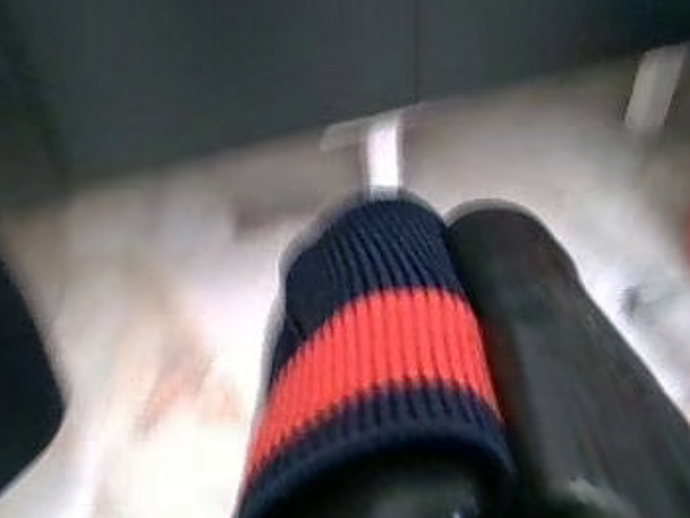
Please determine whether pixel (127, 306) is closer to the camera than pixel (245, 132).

No

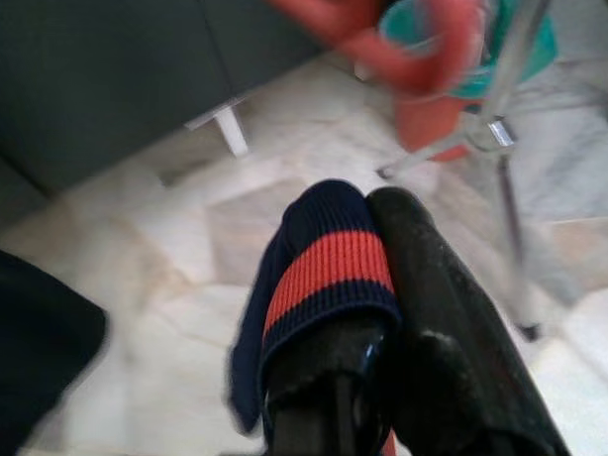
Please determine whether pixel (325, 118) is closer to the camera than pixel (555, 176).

No

